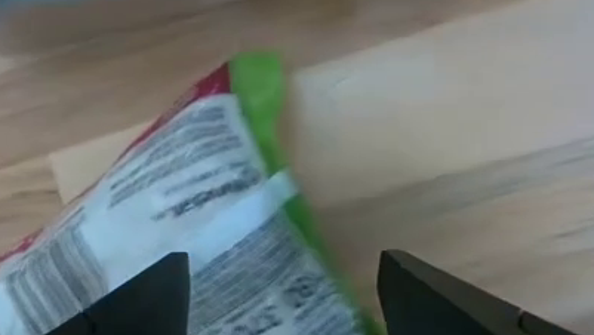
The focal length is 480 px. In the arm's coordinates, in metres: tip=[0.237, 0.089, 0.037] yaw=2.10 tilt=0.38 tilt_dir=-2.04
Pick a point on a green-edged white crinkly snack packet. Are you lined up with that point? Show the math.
Green-edged white crinkly snack packet: pixel (202, 291)
Going straight down, the gripper lands at: (295, 267)
Error right in the picture ≈ -0.022 m
Error up in the picture ≈ -0.004 m
Picture right, in the arm's axes = (cos(yaw), sin(yaw)) = (cos(2.10), sin(2.10)) = (-0.505, 0.863)
Picture up, in the arm's axes = (-sin(yaw), cos(yaw)) = (-0.863, -0.505)
Move = error right × picture right + error up × picture up = -0.022 × (-0.505, 0.863) + (-0.004) × (-0.863, -0.505) = (0.015, -0.017) m
Target = tip + move = (0.237, 0.089) + (0.015, -0.017) = (0.252, 0.072) m
Length of the move = √(0.015² + (-0.017)²) = 0.023 m
Lined up (within 0.02 m)? 0.023 ≥ 0.02, so no
